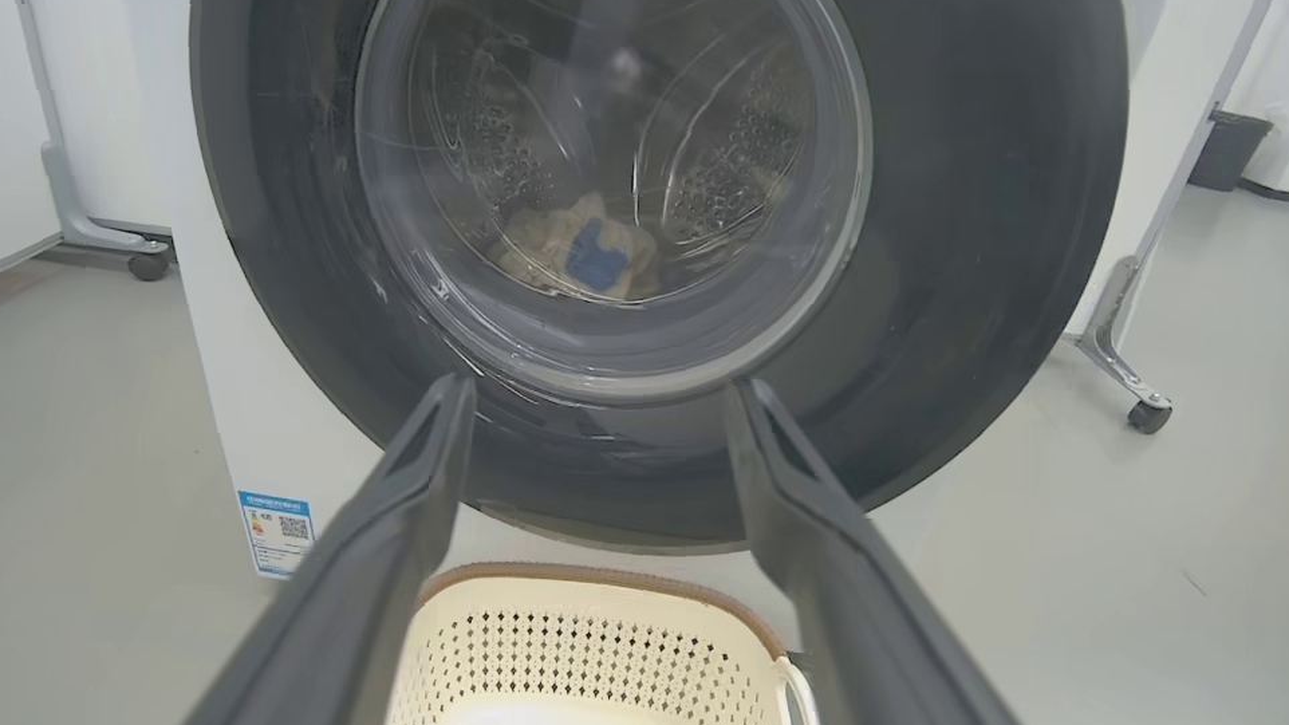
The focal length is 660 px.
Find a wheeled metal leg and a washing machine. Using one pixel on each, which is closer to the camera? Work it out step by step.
Wheeled metal leg: pixel (1151, 413), depth ≈ 102.6 cm
Washing machine: pixel (776, 48), depth ≈ 38.5 cm
Comparison: 38.5 < 102.6
Answer: washing machine
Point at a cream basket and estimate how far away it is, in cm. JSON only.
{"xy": [596, 681], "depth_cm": 56.1}
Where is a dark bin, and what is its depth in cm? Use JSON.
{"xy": [1240, 132], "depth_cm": 272.7}
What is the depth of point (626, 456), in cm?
45.7
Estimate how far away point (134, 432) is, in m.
0.851
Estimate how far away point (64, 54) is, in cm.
115.8
